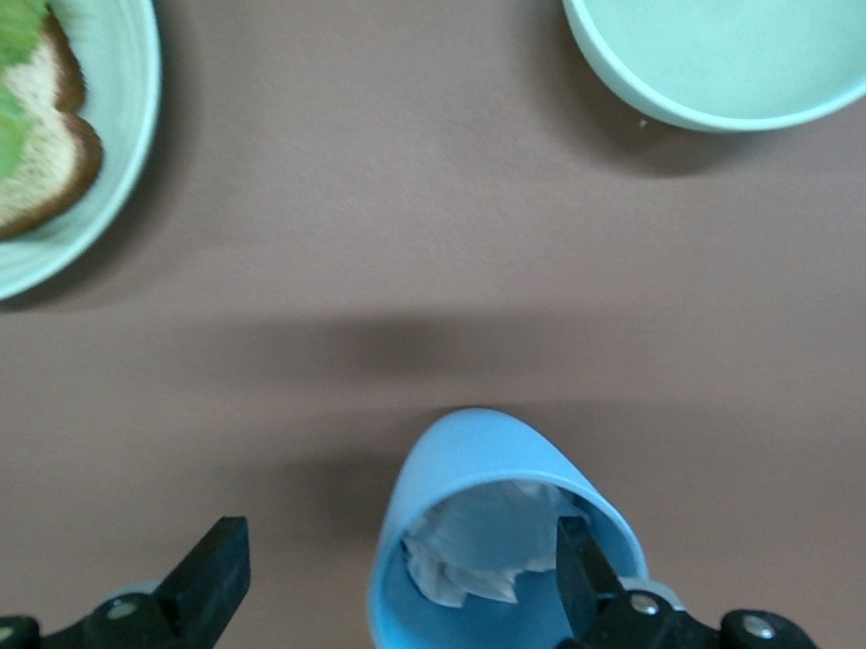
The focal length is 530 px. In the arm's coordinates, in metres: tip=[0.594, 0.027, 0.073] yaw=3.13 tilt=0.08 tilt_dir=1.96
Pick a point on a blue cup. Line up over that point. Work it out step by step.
Blue cup: at (476, 446)
Where the gripper would land: (406, 498)
Error right in the image ≈ 0.025 m
Error up in the image ≈ 0.020 m
Image right, in the arm's axes = (cos(yaw), sin(yaw)) = (cos(3.13), sin(3.13)) = (-1.000, 0.012)
Image up, in the arm's axes = (-sin(yaw), cos(yaw)) = (-0.012, -1.000)
Move = error right × image right + error up × image up = 0.025 × (-1.000, 0.012) + 0.020 × (-0.012, -1.000) = (-0.025, -0.020) m
Goal = tip + move = (0.594, 0.027) + (-0.025, -0.020) = (0.569, 0.007) m
Length of the move = √((-0.025)² + (-0.020)²) = 0.032 m
Lined up before moving (within 0.02 m)? 0.032 ≥ 0.02, so no
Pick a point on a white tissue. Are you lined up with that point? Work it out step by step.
White tissue: at (489, 534)
Where the gripper would land: (406, 498)
Error right in the image ≈ 0.029 m
Error up in the image ≈ -0.019 m
Image right, in the arm's axes = (cos(yaw), sin(yaw)) = (cos(3.13), sin(3.13)) = (-1.000, 0.012)
Image up, in the arm's axes = (-sin(yaw), cos(yaw)) = (-0.012, -1.000)
Move = error right × image right + error up × image up = 0.029 × (-1.000, 0.012) + (-0.019) × (-0.012, -1.000) = (-0.029, 0.019) m
Goal = tip + move = (0.594, 0.027) + (-0.029, 0.019) = (0.565, 0.046) m
Length of the move = √((-0.029)² + 0.019²) = 0.035 m
Lined up (within 0.02 m)? 0.035 ≥ 0.02, so no
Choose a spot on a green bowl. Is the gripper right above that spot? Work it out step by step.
Green bowl: at (698, 64)
Where the gripper would land: (406, 498)
Error right in the image ≈ 0.124 m
Error up in the image ≈ 0.159 m
Image right, in the arm's axes = (cos(yaw), sin(yaw)) = (cos(3.13), sin(3.13)) = (-1.000, 0.012)
Image up, in the arm's axes = (-sin(yaw), cos(yaw)) = (-0.012, -1.000)
Move = error right × image right + error up × image up = 0.124 × (-1.000, 0.012) + 0.159 × (-0.012, -1.000) = (-0.126, -0.158) m
Goal = tip + move = (0.594, 0.027) + (-0.126, -0.158) = (0.468, -0.131) m
Length of the move = √((-0.126)² + (-0.158)²) = 0.202 m
Lined up (within 0.02 m)? 0.202 ≥ 0.02, so no
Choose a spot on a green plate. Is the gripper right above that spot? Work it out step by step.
Green plate: at (112, 34)
Where the gripper would land: (406, 498)
Error right in the image ≈ -0.114 m
Error up in the image ≈ 0.175 m
Image right, in the arm's axes = (cos(yaw), sin(yaw)) = (cos(3.13), sin(3.13)) = (-1.000, 0.012)
Image up, in the arm's axes = (-sin(yaw), cos(yaw)) = (-0.012, -1.000)
Move = error right × image right + error up × image up = -0.114 × (-1.000, 0.012) + 0.175 × (-0.012, -1.000) = (0.112, -0.176) m
Goal = tip + move = (0.594, 0.027) + (0.112, -0.176) = (0.706, -0.149) m
Length of the move = √(0.112² + (-0.176)²) = 0.209 m
Lined up (within 0.02 m)? 0.209 ≥ 0.02, so no
